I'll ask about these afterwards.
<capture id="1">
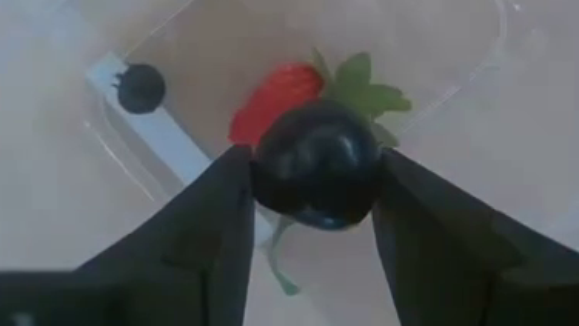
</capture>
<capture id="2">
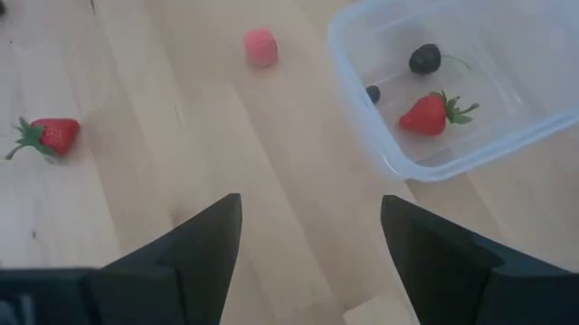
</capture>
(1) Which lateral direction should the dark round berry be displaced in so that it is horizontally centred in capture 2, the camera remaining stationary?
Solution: Left.
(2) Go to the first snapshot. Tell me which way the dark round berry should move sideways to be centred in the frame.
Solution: Right.
